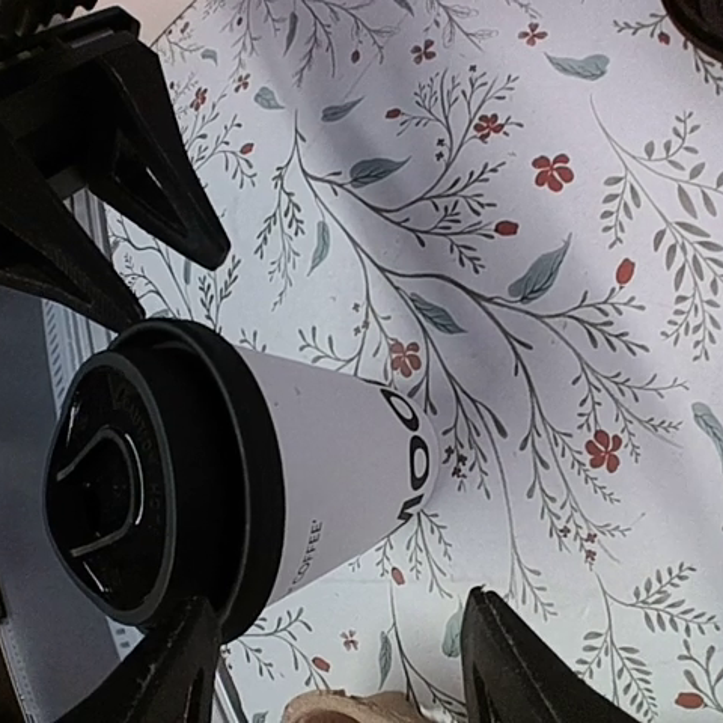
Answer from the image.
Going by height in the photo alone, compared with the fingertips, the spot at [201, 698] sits lower.
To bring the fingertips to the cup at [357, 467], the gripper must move 0.7 cm right, 0.0 cm up and 5.2 cm forward.
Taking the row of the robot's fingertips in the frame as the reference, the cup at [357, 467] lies above it.
